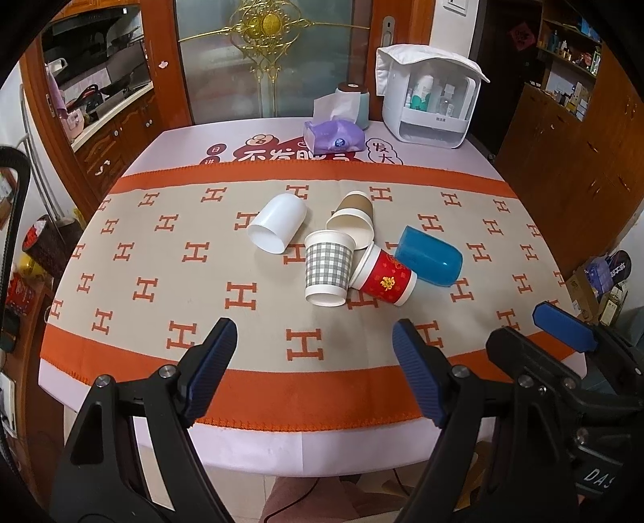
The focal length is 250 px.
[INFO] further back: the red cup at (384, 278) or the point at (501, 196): point at (501, 196)
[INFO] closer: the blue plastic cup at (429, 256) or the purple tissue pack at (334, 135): blue plastic cup
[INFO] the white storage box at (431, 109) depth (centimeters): 59
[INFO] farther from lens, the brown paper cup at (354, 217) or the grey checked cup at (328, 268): brown paper cup
